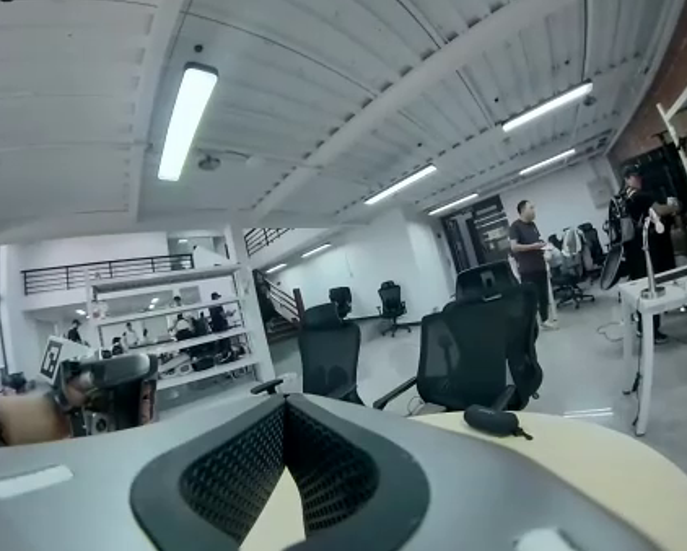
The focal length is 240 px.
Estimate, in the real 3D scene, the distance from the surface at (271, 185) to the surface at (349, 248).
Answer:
10.4 feet
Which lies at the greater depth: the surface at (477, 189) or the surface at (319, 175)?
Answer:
the surface at (477, 189)
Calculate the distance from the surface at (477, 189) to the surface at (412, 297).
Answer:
9.8 feet
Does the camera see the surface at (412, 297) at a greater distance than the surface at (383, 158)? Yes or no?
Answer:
yes
